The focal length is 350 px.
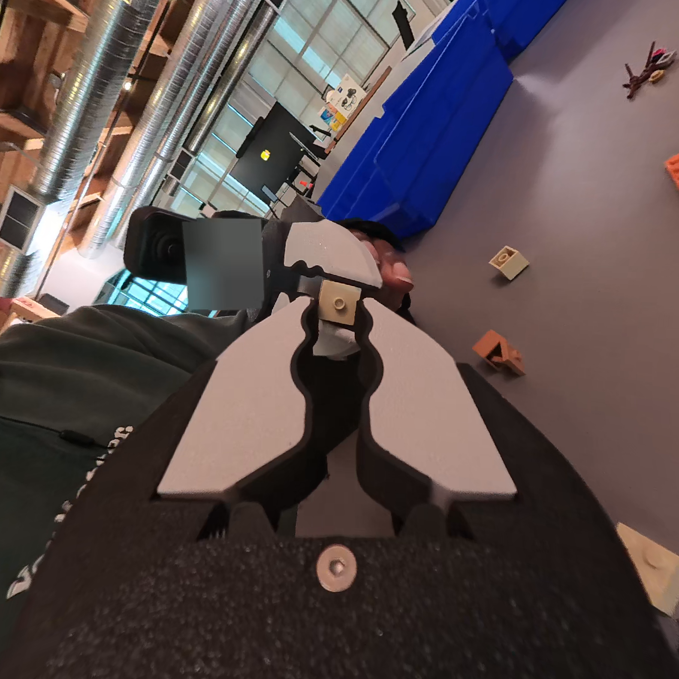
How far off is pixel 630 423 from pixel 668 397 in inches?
0.63

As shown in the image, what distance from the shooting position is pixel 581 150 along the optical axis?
257 mm

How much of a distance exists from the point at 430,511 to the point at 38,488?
11.61 inches

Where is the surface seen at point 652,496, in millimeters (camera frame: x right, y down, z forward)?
(108, 54, 123)

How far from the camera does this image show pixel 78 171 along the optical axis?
343.7 centimetres

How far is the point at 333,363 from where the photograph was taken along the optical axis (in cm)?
34.0

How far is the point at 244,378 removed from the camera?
0.291ft

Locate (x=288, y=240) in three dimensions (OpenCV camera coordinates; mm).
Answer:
(-31, -60, 206)

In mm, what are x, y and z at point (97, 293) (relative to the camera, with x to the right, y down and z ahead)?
(-3426, -662, 4828)

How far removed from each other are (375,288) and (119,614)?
0.117 meters

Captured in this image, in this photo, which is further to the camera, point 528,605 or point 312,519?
point 312,519

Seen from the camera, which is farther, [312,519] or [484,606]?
[312,519]

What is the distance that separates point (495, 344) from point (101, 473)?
0.615ft

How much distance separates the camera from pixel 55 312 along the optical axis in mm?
4514

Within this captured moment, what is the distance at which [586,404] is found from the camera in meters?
0.156

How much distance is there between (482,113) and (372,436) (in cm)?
49.2

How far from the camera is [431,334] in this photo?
0.279 metres

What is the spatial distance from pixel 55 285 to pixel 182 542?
19.336ft

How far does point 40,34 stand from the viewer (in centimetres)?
303.2

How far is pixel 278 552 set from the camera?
0.052m
